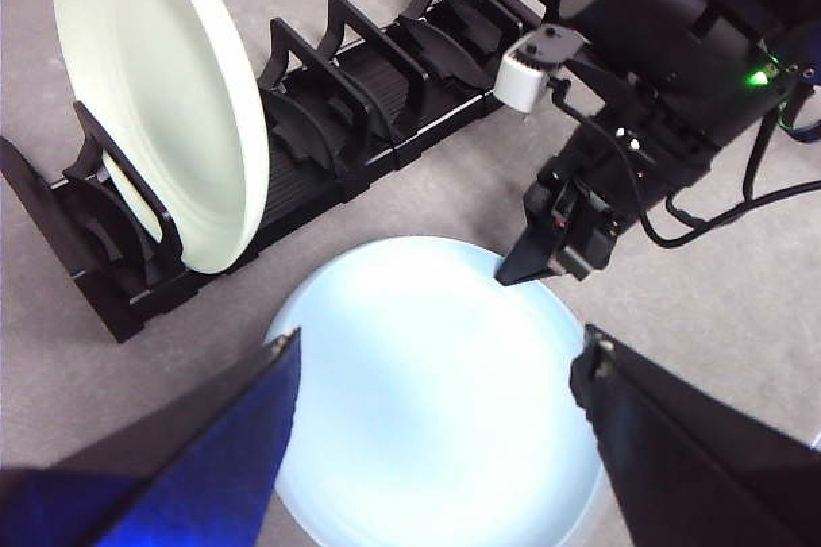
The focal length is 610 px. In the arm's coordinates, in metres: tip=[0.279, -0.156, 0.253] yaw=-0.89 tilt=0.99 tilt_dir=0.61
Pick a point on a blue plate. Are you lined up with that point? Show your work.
Blue plate: at (439, 392)
Where the gripper would land if lowered straight down: (398, 537)
Offset right in the picture: about 0.022 m
Offset up in the picture: about 0.078 m
Picture right, in the arm's axes = (cos(yaw), sin(yaw)) = (cos(-0.89), sin(-0.89)) = (0.629, -0.777)
Picture up, in the arm's axes = (-sin(yaw), cos(yaw)) = (0.777, 0.629)
Move = offset right * picture right + offset up * picture up = 0.022 * (0.629, -0.777) + 0.078 * (0.777, 0.629) = (0.074, 0.032) m
Goal = tip + move = (0.279, -0.156) + (0.074, 0.032) = (0.353, -0.124) m
Length of the move = sqrt(0.074^2 + 0.032^2) = 0.081 m
Lined up (within 0.02 m)? 0.081 >= 0.02, so no
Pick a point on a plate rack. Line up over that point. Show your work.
Plate rack: at (366, 101)
Where the gripper would land if lowered straight down: (398, 537)
Offset right in the picture: about -0.033 m
Offset up in the picture: about 0.239 m
Picture right, in the arm's axes = (cos(yaw), sin(yaw)) = (cos(-0.89), sin(-0.89)) = (0.629, -0.777)
Picture up, in the arm's axes = (-sin(yaw), cos(yaw)) = (0.777, 0.629)
Move = offset right * picture right + offset up * picture up = -0.033 * (0.629, -0.777) + 0.239 * (0.777, 0.629) = (0.165, 0.176) m
Goal = tip + move = (0.279, -0.156) + (0.165, 0.176) = (0.444, 0.020) m
Length of the move = sqrt(0.165^2 + 0.176^2) = 0.241 m
Lined up before moving (within 0.02 m)? 0.241 >= 0.02, so no
